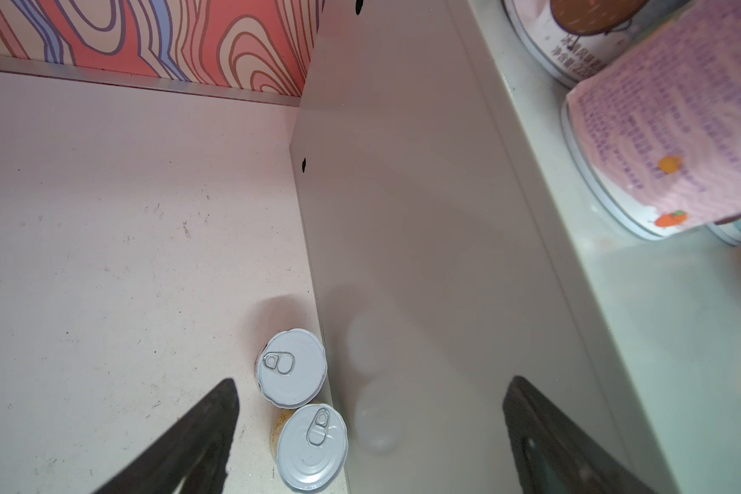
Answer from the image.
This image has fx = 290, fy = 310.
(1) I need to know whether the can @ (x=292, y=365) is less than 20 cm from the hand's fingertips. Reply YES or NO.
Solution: NO
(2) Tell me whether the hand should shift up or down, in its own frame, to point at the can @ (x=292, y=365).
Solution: down
